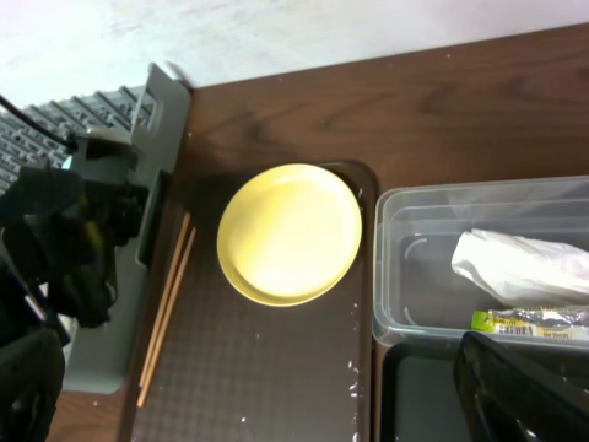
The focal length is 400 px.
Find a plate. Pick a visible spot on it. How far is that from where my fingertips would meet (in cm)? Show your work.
Where the fingertips would meet: pixel (253, 365), depth ≈ 9.5 cm
Plate: pixel (288, 235), depth ≈ 50.7 cm
Forward = object depth − fingertip depth = 50.7 − 9.5 = 41.2 cm
Right of the fingertips ≈ 4.4 cm
Down from the fingertips ≈ -1.5 cm
Straight-line distance = √(forward² + right² + down²) = √(41.2² + 4.4² + (-1.5)²) = 41.5 cm
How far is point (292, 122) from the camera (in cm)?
57.8
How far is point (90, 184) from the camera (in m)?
0.371
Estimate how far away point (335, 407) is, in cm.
41.0
